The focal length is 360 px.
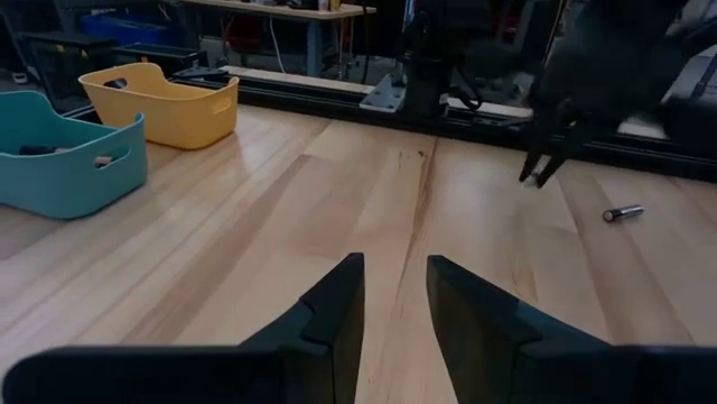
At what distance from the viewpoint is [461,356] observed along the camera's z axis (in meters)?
0.079

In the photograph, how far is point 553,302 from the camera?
243mm

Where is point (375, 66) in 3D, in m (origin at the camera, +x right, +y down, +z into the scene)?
(0.128, -1.203, 3.132)

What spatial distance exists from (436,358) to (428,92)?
0.343 metres

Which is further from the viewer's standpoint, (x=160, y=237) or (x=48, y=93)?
(x=48, y=93)

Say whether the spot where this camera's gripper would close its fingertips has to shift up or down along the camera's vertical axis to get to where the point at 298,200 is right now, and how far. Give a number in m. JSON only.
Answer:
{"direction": "up", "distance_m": 0.024}

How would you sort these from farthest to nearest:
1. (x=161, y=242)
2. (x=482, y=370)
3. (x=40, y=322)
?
(x=161, y=242) → (x=40, y=322) → (x=482, y=370)

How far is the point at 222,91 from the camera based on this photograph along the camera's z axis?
15.29 inches

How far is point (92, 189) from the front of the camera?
0.276 meters

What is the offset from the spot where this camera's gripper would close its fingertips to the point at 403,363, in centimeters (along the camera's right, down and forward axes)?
(1.3, 6.7, 8.9)

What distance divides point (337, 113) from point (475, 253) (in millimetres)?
293

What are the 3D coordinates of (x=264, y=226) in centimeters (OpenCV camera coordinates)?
(-7.7, 1.6, 29.1)

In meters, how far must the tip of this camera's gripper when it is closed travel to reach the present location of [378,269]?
0.151

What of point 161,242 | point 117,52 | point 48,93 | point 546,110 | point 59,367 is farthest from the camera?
point 48,93

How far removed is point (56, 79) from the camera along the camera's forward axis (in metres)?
2.274

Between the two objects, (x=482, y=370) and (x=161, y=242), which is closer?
(x=482, y=370)

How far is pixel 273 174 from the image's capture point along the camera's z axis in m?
0.362

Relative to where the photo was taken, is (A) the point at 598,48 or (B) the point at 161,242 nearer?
(A) the point at 598,48

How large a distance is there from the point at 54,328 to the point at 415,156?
0.343 m

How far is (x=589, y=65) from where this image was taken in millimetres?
237

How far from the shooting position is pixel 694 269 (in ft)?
0.921

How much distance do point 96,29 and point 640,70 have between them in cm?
336.3

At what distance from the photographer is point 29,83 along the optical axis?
2.829m

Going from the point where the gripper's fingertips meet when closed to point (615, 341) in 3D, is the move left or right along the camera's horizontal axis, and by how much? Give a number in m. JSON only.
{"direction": "right", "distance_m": 0.145}

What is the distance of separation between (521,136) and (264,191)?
1.027ft

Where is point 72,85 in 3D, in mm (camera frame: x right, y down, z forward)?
(-1820, -758, 2264)

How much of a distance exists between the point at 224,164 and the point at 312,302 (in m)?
0.333
